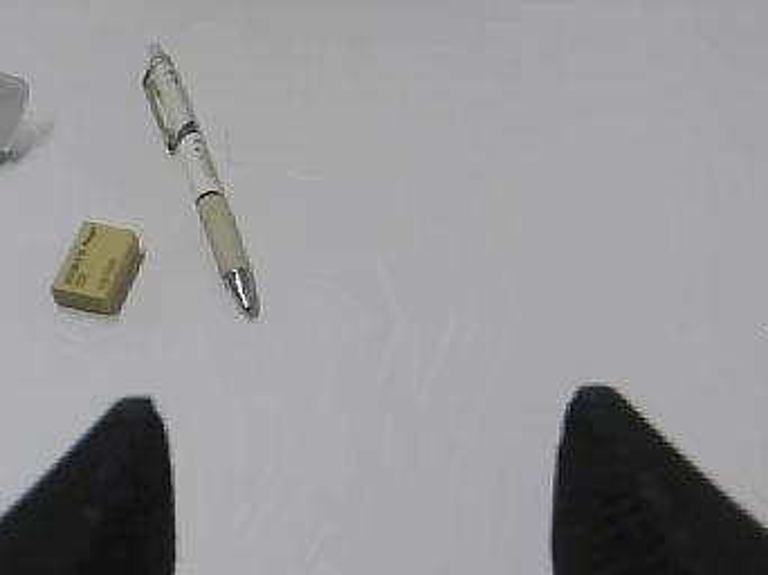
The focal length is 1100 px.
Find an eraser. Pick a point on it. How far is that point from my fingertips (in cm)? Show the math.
Where the fingertips would meet: pixel (370, 477), depth ≈ 12.1 cm
Eraser: pixel (99, 266), depth ≈ 40.1 cm
Forward = object depth − fingertip depth = 40.1 − 12.1 = 28.0 cm
Right of the fingertips ≈ -10.1 cm
Down from the fingertips ≈ -1.8 cm
Total distance = √(forward² + right² + down²) = √(28.0² + (-10.1)² + (-1.8)²) = 29.8 cm
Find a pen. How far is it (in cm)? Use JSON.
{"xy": [165, 90], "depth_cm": 46.2}
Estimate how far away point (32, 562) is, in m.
0.08
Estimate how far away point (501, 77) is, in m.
0.49
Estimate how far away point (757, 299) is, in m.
0.42
